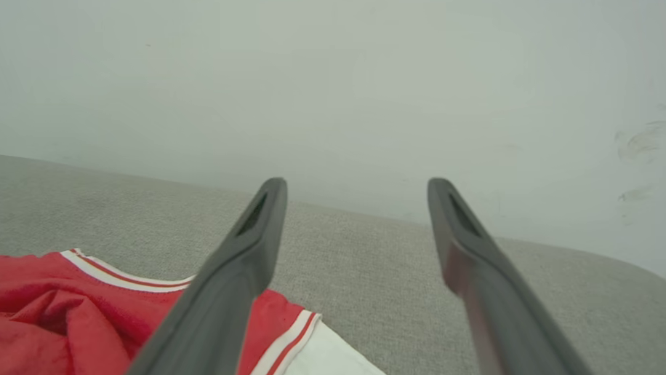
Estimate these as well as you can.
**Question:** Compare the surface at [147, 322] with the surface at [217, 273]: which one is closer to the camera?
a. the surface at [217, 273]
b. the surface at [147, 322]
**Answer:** a

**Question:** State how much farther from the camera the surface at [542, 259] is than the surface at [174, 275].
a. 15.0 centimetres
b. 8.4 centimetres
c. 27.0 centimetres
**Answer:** b

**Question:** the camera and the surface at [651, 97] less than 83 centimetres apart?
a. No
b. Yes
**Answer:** b

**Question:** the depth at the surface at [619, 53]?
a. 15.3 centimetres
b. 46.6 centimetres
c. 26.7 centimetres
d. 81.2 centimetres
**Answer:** b

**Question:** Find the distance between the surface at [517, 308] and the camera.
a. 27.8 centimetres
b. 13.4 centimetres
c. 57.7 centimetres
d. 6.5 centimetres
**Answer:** d

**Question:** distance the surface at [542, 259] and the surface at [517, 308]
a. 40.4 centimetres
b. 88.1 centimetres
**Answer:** a

